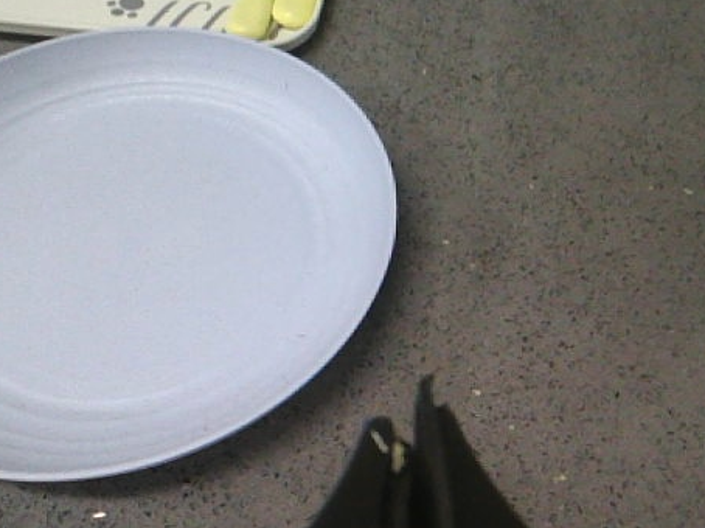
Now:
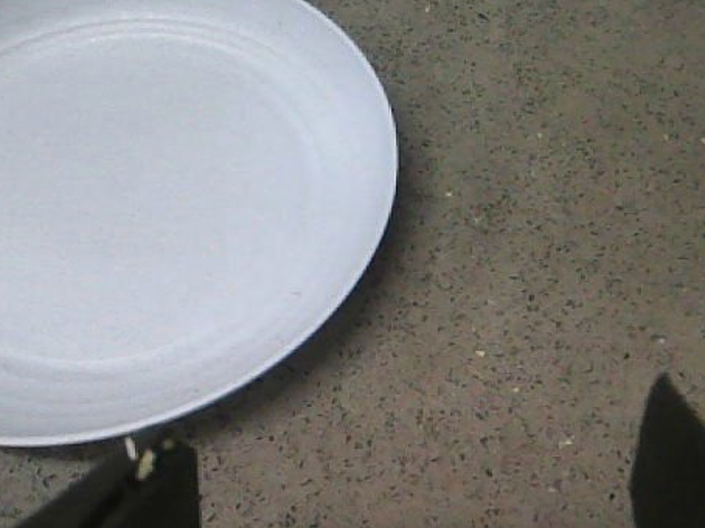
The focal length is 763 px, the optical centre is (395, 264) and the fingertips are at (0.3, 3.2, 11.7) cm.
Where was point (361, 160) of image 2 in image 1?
[362, 211]
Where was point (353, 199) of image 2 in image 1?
[355, 247]
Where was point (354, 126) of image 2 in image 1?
[356, 179]
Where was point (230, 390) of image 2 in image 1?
[236, 429]
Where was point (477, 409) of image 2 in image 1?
[474, 446]
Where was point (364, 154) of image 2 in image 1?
[365, 206]
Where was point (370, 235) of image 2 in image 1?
[371, 282]
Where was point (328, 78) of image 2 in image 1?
[331, 135]
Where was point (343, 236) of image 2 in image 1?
[345, 282]
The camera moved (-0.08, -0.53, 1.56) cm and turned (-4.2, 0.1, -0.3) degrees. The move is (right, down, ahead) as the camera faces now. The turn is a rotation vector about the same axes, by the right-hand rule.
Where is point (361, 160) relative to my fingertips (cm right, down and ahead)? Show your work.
In image 1: (362, 211)
Lens distortion: small
Corrected for the turn = (362, 211) rotated by (4.2, -0.1, 0.3) degrees = (361, 154)
Shift in y = 154 - 160 = -6 px, too small to triangulate
Depth ≈ 30.8 cm
Right of the camera = (x - centre x) × depth / focal length = (361 - 395) × 30.8 / 763 = -1.4 cm
Down from the camera = (y - centre y) × depth / focal length = (160 - 264) × 30.8 / 763 = -4.2 cm
Offset = (right, down, depth) - fingertips = (-1.4, -4.2, 30.8) - (0.3, 3.2, 11.7) = (-1.7, -7.4, 19.1) cm
Between the fingers? no
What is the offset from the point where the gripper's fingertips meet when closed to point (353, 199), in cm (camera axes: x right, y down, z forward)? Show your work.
In image 1: (355, 247)
Lens distortion: small
Corrected for the turn = (355, 247) rotated by (4.2, -0.1, 0.3) degrees = (354, 191)
Shift in y = 191 - 199 = -8 px, too small to triangulate
Depth ≈ 30.1 cm
Right of the camera = (x - centre x) × depth / focal length = (353 - 395) × 30.1 / 763 = -1.7 cm
Down from the camera = (y - centre y) × depth / focal length = (199 - 264) × 30.1 / 763 = -2.6 cm
Offset = (right, down, depth) - fingertips = (-1.7, -2.6, 30.1) - (0.3, 3.2, 11.7) = (-2.0, -5.8, 18.4) cm
Between the fingers? no
